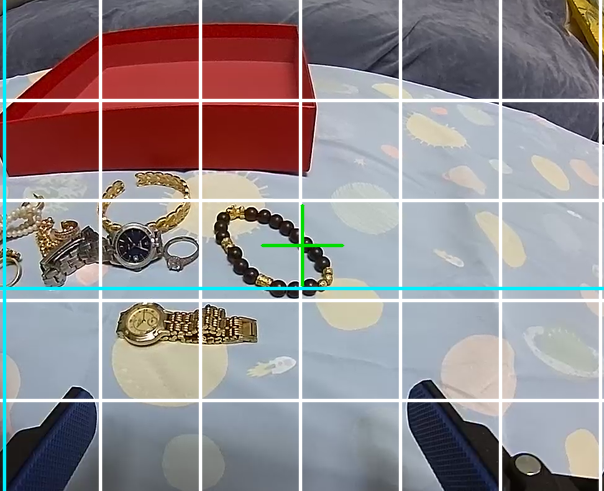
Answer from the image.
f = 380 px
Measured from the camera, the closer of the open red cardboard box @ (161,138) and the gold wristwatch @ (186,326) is the gold wristwatch.
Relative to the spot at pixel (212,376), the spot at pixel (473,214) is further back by 105 millimeters.
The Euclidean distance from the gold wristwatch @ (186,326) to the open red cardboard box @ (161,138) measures 134 millimeters.
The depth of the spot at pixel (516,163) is 334 millimeters.
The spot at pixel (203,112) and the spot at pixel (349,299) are 141 millimeters apart.
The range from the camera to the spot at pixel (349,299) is 193 millimeters.
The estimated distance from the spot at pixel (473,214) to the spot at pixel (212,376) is 209 millimeters.
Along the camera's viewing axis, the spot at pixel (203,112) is 221 millimeters out.
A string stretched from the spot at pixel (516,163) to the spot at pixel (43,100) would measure 453 millimeters.
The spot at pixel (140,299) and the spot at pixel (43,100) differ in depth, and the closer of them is the spot at pixel (140,299).
